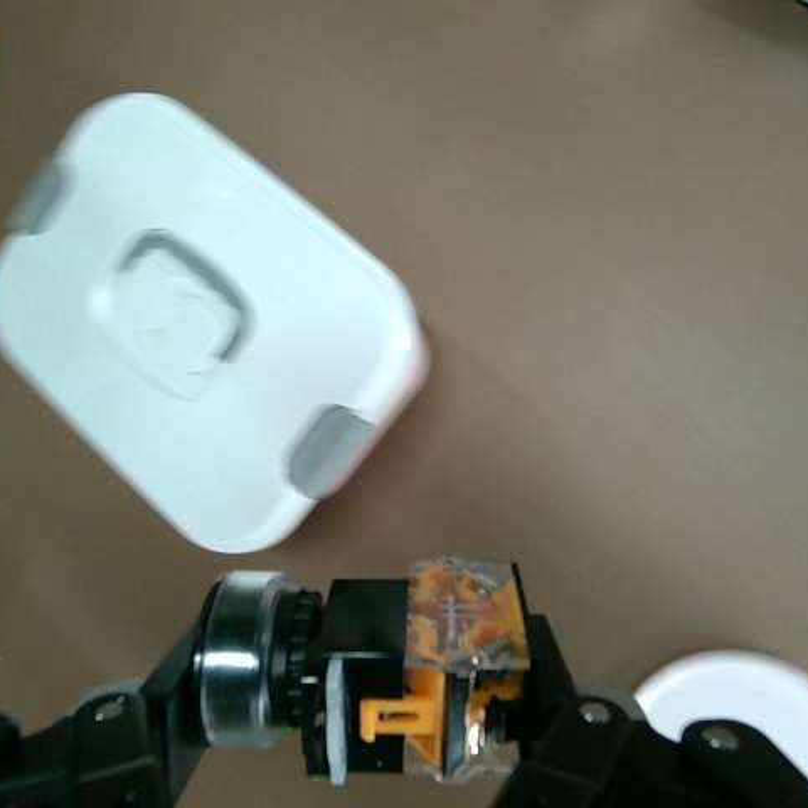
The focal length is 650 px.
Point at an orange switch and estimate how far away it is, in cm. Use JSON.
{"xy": [457, 648], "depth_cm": 12.3}
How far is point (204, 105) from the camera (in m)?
0.651
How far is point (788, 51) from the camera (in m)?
0.506
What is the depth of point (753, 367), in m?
0.507
